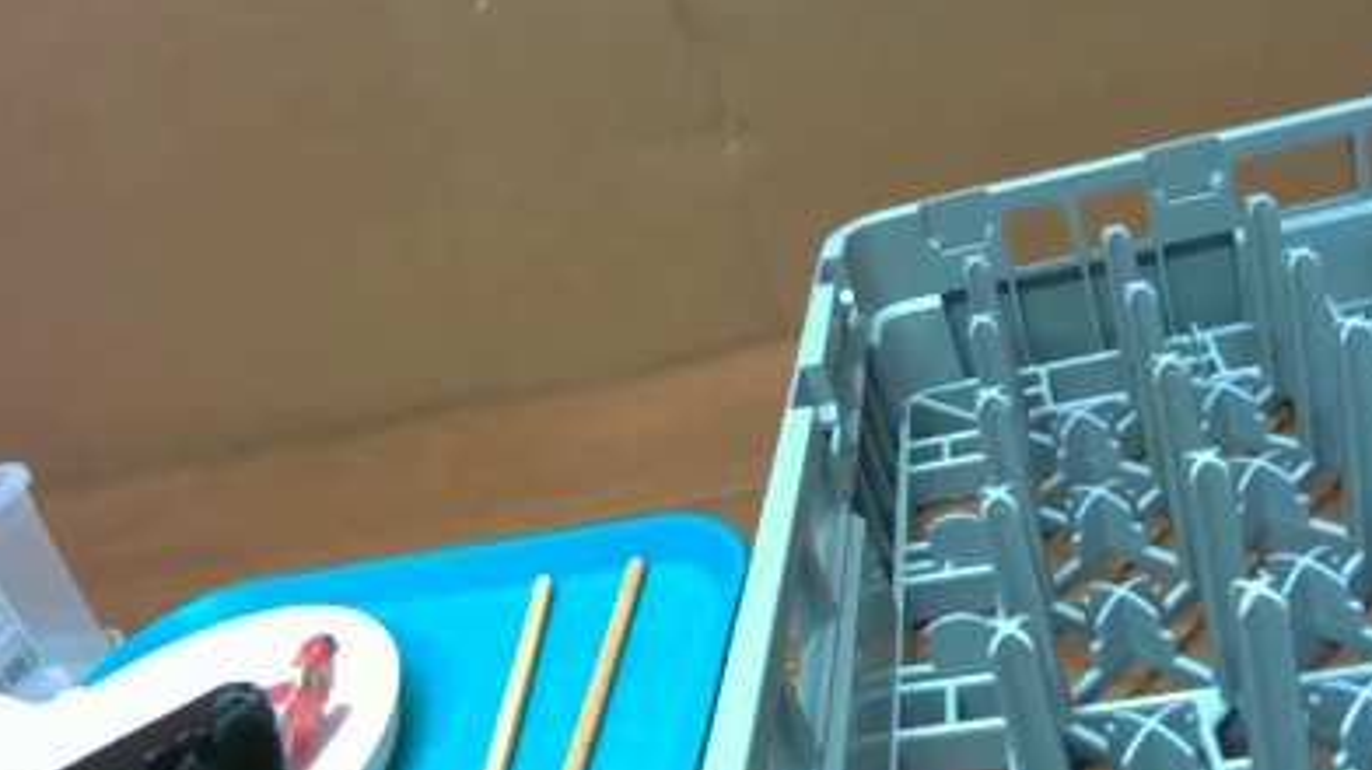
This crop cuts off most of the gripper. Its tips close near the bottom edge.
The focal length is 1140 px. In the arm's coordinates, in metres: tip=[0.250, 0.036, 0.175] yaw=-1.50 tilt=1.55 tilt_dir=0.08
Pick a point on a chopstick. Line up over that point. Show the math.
Chopstick: pixel (540, 596)
Going straight down, the gripper lands: below the image
Offset right in the image ~ -0.175 m
Offset up in the image ~ 0.296 m
Image right, in the arm's axes = (cos(yaw), sin(yaw)) = (cos(-1.50), sin(-1.50)) = (0.071, -0.997)
Image up, in the arm's axes = (-sin(yaw), cos(yaw)) = (0.997, 0.071)
Move = offset right * image right + offset up * image up = -0.175 * (0.071, -0.997) + 0.296 * (0.997, 0.071) = (0.283, 0.195) m
Goal = tip + move = (0.250, 0.036) + (0.283, 0.195) = (0.533, 0.231) m
Length of the move = sqrt(0.283**2 + 0.195**2) = 0.344 m
Already lined up (within 0.02 m)? 0.344 >= 0.02, so no
